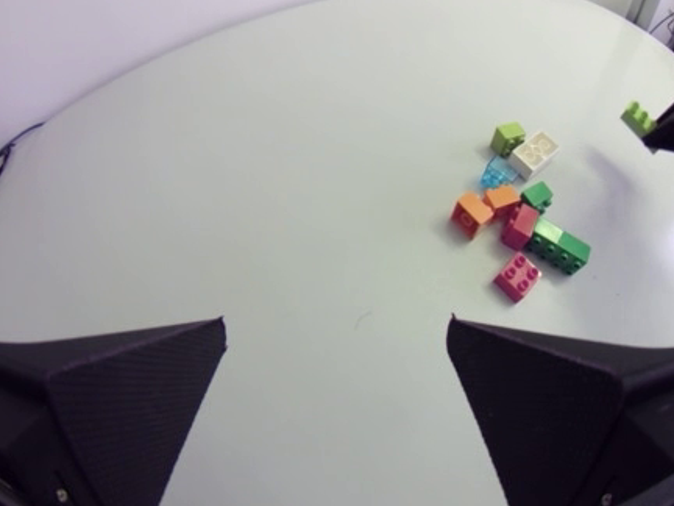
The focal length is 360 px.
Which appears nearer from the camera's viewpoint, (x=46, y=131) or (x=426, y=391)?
(x=426, y=391)

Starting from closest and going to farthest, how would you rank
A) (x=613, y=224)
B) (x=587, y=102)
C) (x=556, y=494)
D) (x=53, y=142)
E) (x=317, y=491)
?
(x=556, y=494), (x=317, y=491), (x=613, y=224), (x=587, y=102), (x=53, y=142)

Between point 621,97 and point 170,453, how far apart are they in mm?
676

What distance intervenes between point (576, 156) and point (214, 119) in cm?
46.2

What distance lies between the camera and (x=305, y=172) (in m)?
0.37

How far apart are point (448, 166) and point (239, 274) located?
0.788ft

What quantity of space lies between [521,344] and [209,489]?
11.47 inches

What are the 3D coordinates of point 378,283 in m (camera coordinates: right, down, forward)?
(0.036, 0.027, 0.310)

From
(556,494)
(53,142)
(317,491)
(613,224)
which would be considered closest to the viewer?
(556,494)

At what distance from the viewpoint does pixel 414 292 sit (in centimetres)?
30.4

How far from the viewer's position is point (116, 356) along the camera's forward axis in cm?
5.9

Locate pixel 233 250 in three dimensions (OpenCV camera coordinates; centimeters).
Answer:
(-10.1, -0.2, 33.5)

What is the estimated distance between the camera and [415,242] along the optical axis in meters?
0.32

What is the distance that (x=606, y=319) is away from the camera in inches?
10.68

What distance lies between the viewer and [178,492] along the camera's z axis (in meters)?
0.24

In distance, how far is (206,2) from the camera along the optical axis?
47.6 cm

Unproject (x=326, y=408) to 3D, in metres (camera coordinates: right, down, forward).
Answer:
(-0.008, 0.126, 0.269)

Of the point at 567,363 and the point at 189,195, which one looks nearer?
the point at 567,363

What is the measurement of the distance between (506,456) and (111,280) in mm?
390

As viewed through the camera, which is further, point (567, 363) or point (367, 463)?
point (367, 463)

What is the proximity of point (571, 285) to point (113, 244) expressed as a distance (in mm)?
492

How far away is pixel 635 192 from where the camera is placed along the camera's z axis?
325mm

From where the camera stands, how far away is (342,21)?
499 mm
